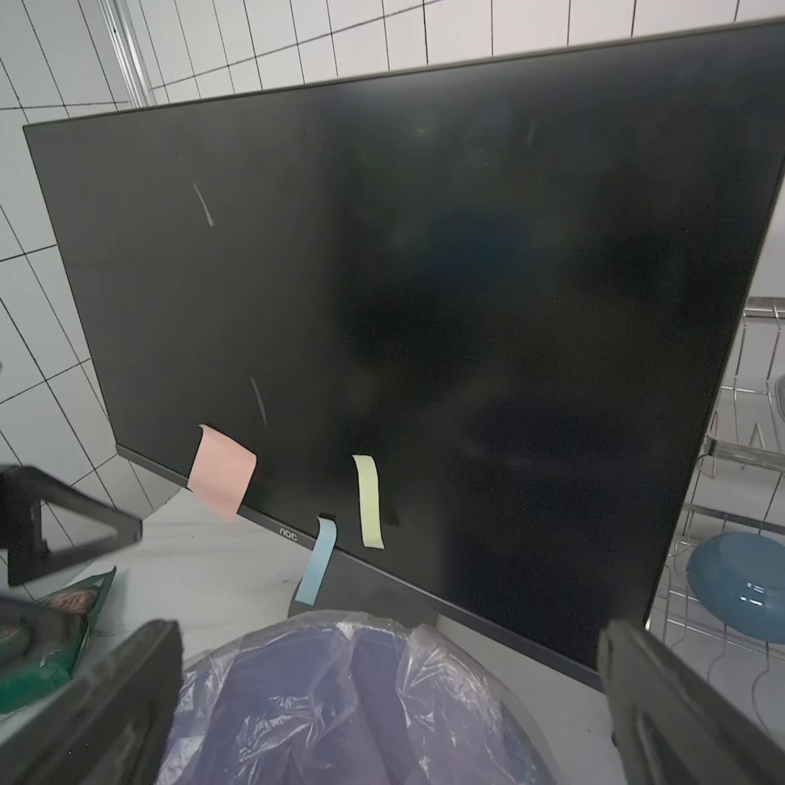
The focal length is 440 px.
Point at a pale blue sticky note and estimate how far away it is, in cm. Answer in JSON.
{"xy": [326, 541], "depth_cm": 39.7}
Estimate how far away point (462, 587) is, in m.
0.344
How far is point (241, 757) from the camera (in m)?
0.265
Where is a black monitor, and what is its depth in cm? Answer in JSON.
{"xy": [430, 271], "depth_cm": 26.2}
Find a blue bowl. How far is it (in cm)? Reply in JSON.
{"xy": [757, 587], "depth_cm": 44.1}
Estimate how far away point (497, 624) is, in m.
0.341
